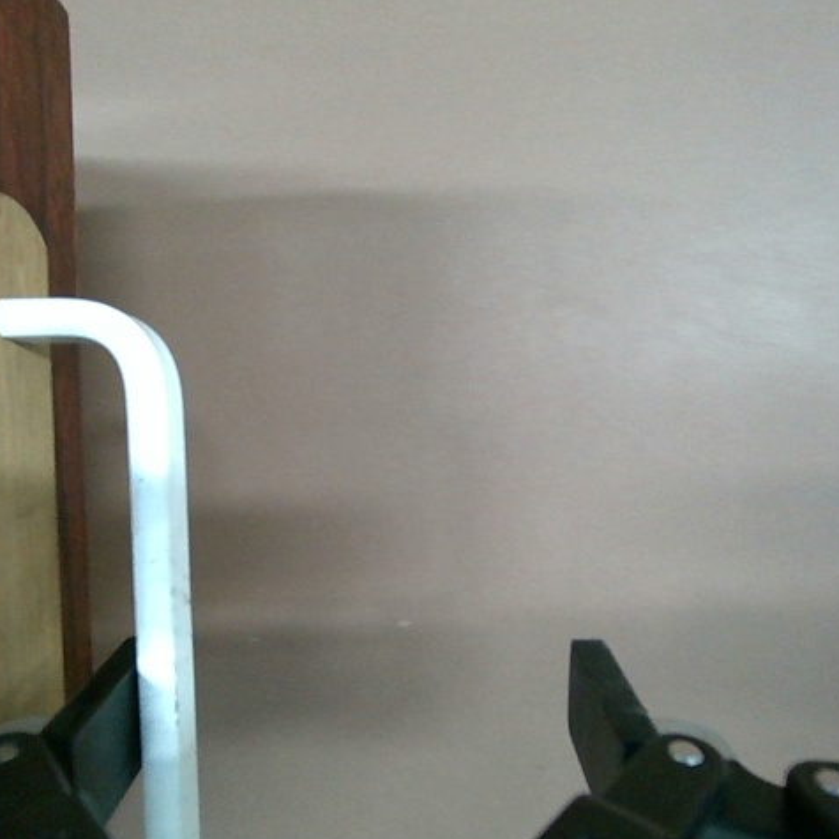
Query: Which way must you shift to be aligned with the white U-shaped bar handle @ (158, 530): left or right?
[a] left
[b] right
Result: a
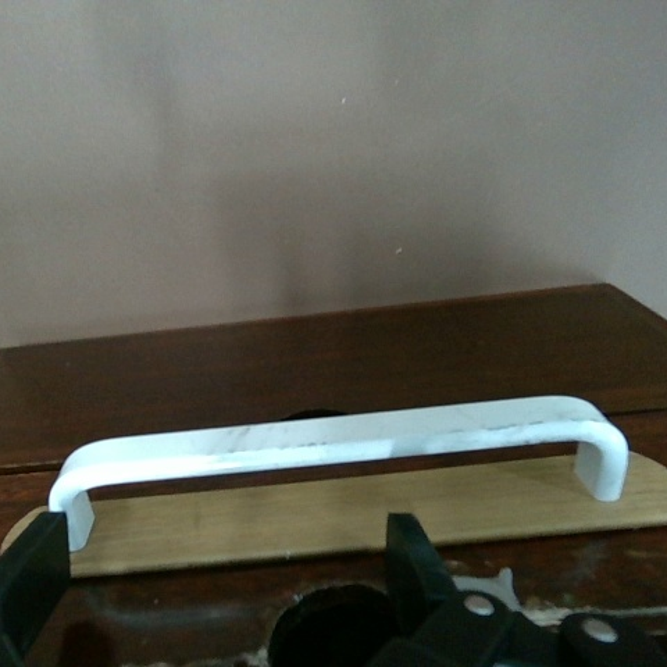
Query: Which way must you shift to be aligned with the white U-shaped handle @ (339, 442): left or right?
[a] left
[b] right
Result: b
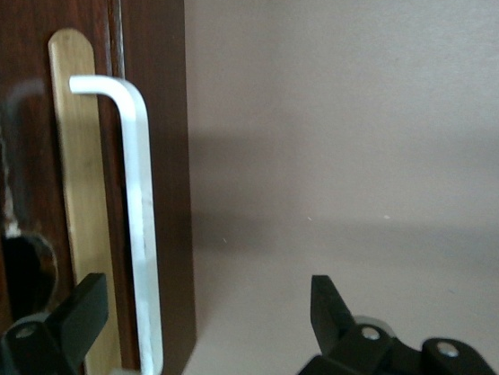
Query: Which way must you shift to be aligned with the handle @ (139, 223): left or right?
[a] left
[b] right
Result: a
